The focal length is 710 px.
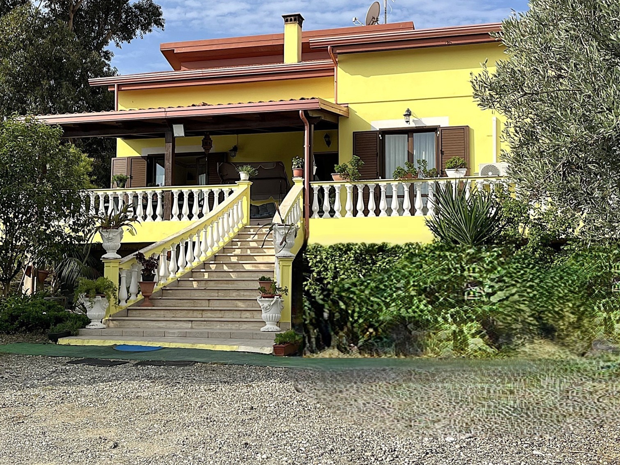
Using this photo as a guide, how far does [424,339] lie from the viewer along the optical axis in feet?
33.6

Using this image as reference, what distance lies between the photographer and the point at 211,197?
53.8 ft

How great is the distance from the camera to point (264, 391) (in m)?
7.74

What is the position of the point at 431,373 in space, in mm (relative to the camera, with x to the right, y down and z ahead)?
(1415, 1646, 8445)

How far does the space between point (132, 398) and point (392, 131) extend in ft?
34.3

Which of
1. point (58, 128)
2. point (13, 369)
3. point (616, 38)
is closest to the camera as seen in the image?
point (616, 38)

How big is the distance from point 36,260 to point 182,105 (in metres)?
7.09

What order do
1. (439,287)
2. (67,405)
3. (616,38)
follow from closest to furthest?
(616,38)
(67,405)
(439,287)

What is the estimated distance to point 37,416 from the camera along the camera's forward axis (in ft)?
21.6

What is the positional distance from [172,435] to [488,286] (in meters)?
6.00

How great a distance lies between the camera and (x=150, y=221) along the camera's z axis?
15.1 metres

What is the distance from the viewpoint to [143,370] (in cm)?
882

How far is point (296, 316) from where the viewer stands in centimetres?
1186

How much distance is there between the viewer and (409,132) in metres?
16.2

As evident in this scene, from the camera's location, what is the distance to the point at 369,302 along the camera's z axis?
11037 millimetres

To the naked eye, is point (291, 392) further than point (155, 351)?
No

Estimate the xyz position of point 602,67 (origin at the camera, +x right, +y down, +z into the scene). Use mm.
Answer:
(2134, -1210, 5252)

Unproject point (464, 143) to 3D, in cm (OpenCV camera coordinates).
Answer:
(339, -196, 1572)

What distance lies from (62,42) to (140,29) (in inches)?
191

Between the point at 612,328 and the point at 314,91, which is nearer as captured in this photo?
the point at 612,328

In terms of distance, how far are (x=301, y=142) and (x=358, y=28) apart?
6.02 m

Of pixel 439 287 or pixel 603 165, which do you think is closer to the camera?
pixel 603 165

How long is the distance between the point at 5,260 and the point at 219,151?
24.1 feet
